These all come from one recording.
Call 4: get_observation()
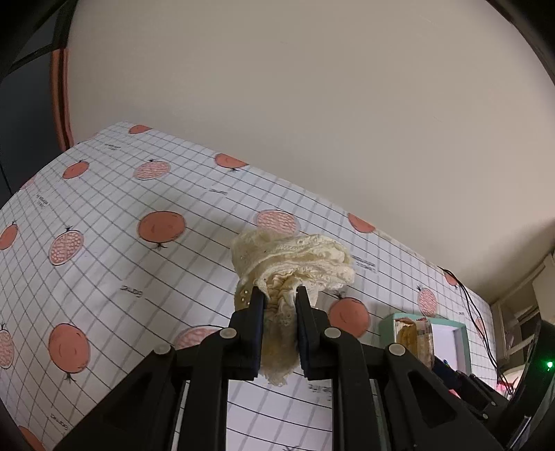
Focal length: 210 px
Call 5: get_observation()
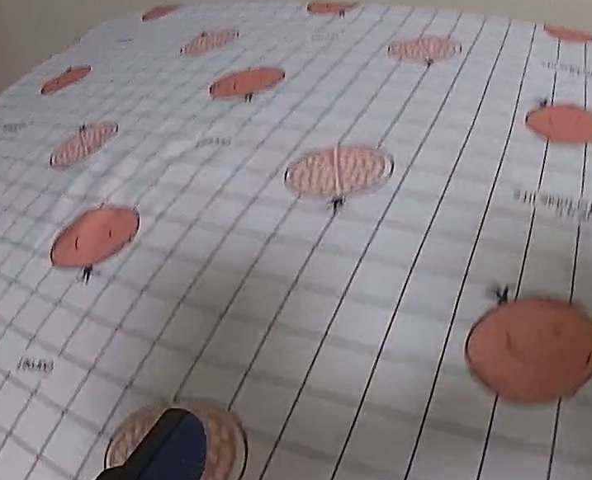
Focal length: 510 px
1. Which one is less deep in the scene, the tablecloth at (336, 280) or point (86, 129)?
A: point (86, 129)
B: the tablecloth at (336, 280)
B
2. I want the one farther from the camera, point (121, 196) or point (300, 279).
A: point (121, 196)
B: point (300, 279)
A
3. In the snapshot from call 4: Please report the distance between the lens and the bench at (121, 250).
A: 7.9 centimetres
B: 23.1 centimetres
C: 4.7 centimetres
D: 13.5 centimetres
B
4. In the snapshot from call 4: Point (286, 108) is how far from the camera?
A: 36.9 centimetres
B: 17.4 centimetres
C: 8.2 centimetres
A
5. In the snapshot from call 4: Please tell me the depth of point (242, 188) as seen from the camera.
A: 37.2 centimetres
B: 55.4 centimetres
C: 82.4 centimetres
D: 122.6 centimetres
A
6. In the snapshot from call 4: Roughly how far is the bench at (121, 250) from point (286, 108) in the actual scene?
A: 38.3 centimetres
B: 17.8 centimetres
A
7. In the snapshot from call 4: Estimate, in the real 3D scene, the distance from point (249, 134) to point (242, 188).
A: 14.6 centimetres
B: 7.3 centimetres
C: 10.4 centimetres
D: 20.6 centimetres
A
